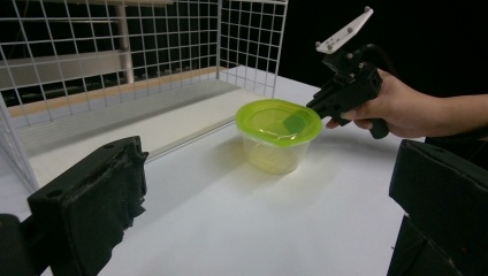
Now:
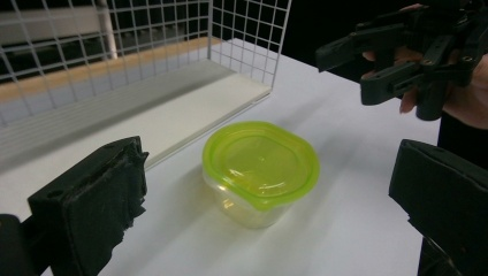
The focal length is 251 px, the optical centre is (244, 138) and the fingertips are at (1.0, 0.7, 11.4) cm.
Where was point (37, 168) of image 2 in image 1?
[65, 151]
